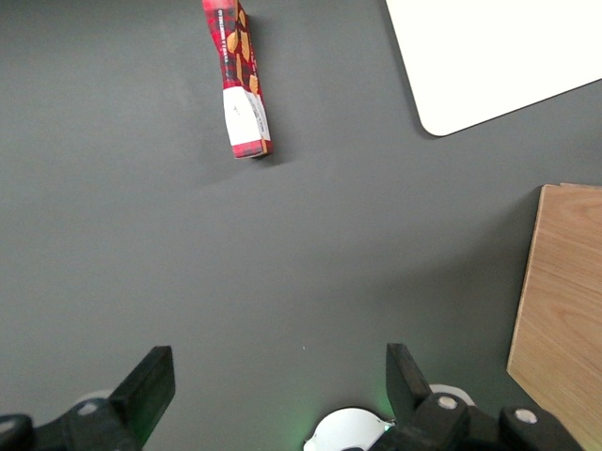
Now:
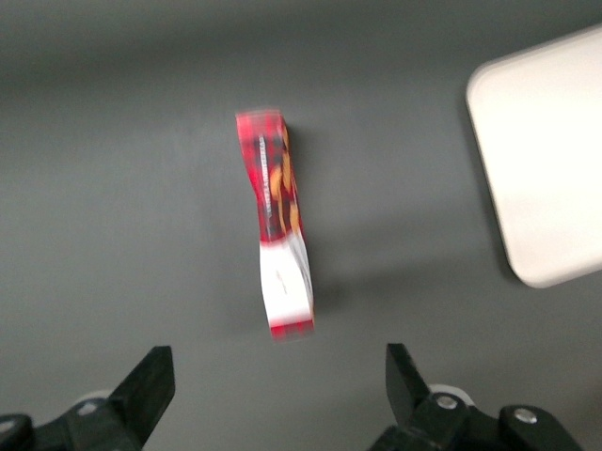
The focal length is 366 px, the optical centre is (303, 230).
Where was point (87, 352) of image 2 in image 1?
[109, 196]
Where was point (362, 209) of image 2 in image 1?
[306, 79]
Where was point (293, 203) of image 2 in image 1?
[253, 73]
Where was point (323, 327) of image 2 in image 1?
[281, 174]
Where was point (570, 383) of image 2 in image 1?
[472, 217]
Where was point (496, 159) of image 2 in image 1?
[407, 36]
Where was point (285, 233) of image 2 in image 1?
[242, 84]
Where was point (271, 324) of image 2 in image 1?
[233, 147]
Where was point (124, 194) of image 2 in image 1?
[129, 73]
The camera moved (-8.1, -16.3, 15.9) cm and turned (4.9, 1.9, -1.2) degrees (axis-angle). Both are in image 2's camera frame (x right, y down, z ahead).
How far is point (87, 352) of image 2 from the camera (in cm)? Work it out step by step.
Match in image 1: (109, 196)
Lens distortion: small
Without the rotation = (109, 196) rotated by (-4.9, -1.9, 1.2) degrees = (95, 223)
Shift in y = 223 − 352 = -129 px
Pixels from centre = 223 − 230 = -7 px
Depth = (focal length × move down − pixels from centre × move ahead) / shift = (366 × (-16.3) − (-7) × 15.9) / (-129) = (-5965.8 − (-111.3)) / (-129) = -5854.5 / (-129) = 45.4 cm
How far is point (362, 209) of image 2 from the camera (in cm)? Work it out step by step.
Match in image 1: (306, 79)
Lens distortion: small
Without the rotation = (306, 79) rotated by (-4.9, -1.9, 1.2) degrees = (297, 114)
Shift in y = 114 − 209 = -95 px
Pixels from centre = 114 − 230 = -116 px
Depth = (focal length × move down − pixels from centre × move ahead) / shift = (366 × (-16.3) − (-116) × 15.9) / (-95) = (-5965.8 − (-1844.4)) / (-95) = -4121.4 / (-95) = 43.4 cm
